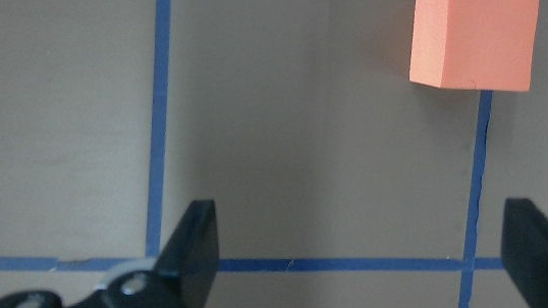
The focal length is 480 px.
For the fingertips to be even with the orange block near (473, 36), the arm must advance 5.1 in.
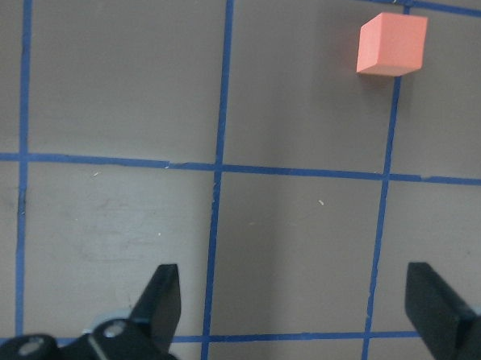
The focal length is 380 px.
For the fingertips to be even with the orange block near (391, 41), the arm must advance 13.3 in.
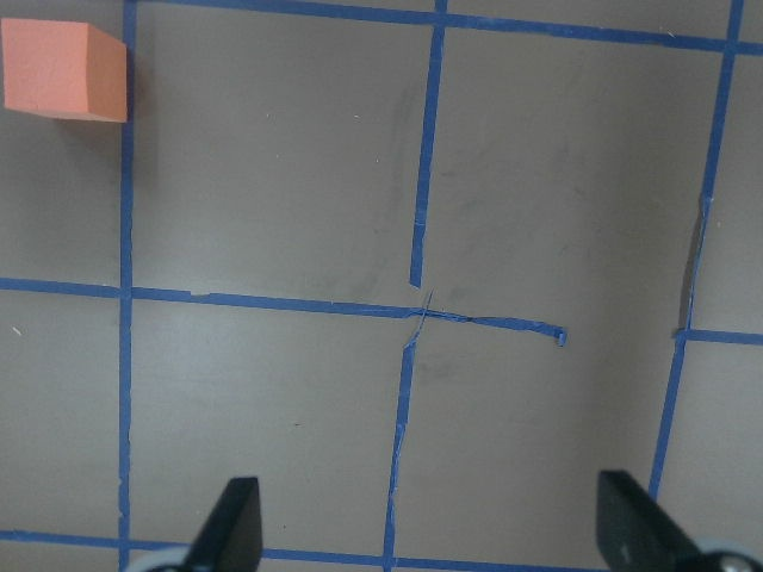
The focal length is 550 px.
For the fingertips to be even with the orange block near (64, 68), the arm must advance 9.4 in.
